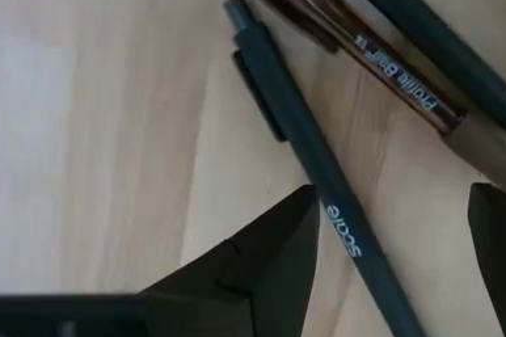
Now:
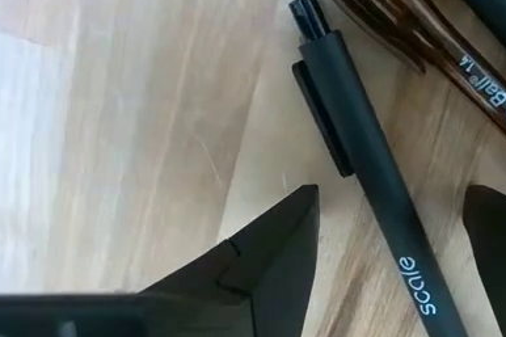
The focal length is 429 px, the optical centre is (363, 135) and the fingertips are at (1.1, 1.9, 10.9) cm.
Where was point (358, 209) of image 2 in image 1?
[292, 167]
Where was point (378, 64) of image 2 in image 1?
[300, 50]
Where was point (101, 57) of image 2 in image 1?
[93, 53]
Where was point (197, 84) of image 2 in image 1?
[163, 73]
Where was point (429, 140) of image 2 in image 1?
[348, 111]
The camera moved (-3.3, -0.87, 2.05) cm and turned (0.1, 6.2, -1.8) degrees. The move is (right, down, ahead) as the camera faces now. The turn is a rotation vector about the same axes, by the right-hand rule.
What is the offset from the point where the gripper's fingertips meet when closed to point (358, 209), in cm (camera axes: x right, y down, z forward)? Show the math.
Match in image 1: (292, 167)
Lens distortion: small
Without the rotation = (292, 167) rotated by (-0.1, -6.2, 1.8) degrees = (242, 166)
Parallax in x = 242 - 358 = -116 px
Pixels from centre = 242 - 363 = -121 px
Depth = (focal length * move right - pixels from centre * move ahead) / parallax = (429 * (-3.3) - (-121) * 2.05) / (-116) = (-1415.7 - (-248.05)) / (-116) = -1167.65 / (-116) = 10.1 cm
Right of the camera = (x - centre x) * depth / focal length = (358 - 363) * 10.1 / 429 = -0.1 cm
Down from the camera = (y - centre y) * depth / focal length = (209 - 135) * 10.1 / 429 = 1.7 cm
Offset = (right, down, depth) - fingertips = (-0.1, 1.7, 10.1) - (1.1, 1.9, 10.9) = (-1.2, -0.2, -0.8) cm
Between the fingers? yes
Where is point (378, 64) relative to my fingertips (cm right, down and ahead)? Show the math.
Match in image 1: (300, 50)
Lens distortion: small
Without the rotation = (300, 50) rotated by (-0.1, -6.2, 1.8) degrees = (254, 46)
Parallax in x = 254 - 378 = -124 px
Pixels from centre = 254 - 363 = -109 px
Depth = (focal length * move right - pixels from centre * move ahead) / parallax = (429 * (-3.3) - (-109) * 2.05) / (-124) = (-1415.7 - (-223.45)) / (-124) = -1192.25 / (-124) = 9.6 cm
Right of the camera = (x - centre x) * depth / focal length = (378 - 363) * 9.6 / 429 = 0.3 cm
Down from the camera = (y - centre y) * depth / focal length = (64 - 135) * 9.6 / 429 = -1.6 cm
Offset = (right, down, depth) - fingertips = (0.3, -1.6, 9.6) - (1.1, 1.9, 10.9) = (-0.8, -3.5, -1.3) cm
Between the fingers? no
